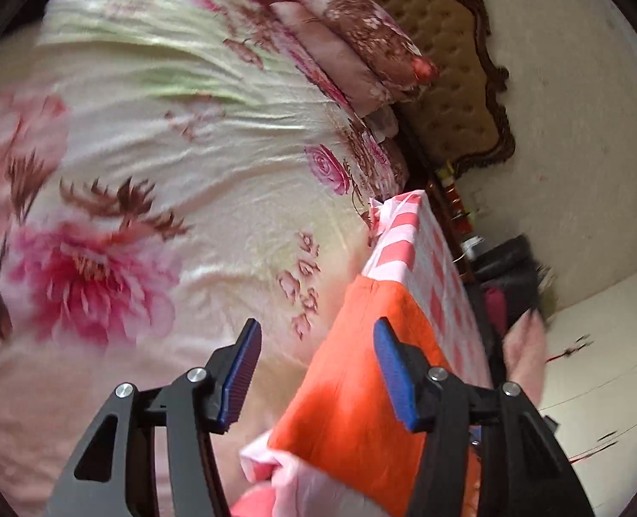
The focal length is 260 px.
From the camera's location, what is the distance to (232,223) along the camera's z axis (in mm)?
285

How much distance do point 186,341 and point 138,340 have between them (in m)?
0.045

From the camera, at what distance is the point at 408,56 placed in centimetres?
68.1

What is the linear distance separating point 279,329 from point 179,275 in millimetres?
126

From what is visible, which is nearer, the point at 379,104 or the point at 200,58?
the point at 200,58

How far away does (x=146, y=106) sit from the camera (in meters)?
0.220

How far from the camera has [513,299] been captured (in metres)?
1.194

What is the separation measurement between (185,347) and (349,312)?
14.5cm

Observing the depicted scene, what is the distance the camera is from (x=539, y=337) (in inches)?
39.27

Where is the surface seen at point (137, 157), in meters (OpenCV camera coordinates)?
(-0.180, -0.100, 0.202)

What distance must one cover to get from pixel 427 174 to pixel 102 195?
130.5 cm

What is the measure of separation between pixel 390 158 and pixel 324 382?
105.4 cm

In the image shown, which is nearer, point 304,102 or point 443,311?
point 443,311

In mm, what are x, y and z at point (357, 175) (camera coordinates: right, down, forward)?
(98, -207, 636)

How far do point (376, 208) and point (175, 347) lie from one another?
0.556 meters

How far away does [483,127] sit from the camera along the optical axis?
43.71 inches

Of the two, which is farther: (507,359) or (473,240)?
(473,240)

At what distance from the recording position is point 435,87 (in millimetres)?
1116

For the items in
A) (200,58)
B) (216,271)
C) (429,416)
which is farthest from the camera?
(200,58)

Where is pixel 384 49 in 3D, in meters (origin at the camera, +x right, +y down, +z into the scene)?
(0.230, -0.731, 0.682)

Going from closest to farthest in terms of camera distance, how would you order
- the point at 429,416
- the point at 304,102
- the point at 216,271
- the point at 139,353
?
the point at 429,416
the point at 139,353
the point at 216,271
the point at 304,102

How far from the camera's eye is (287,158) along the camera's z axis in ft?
1.355

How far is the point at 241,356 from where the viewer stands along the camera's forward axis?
0.088 m
